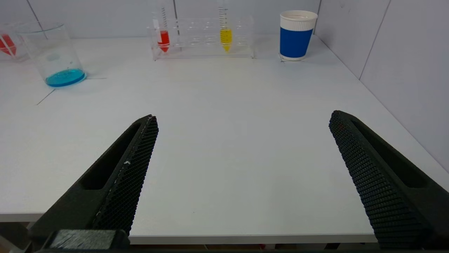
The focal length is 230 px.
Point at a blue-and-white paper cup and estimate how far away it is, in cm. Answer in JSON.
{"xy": [298, 20], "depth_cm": 45.3}
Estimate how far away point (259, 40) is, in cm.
62.4
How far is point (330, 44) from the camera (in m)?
0.567
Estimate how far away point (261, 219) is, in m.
0.225
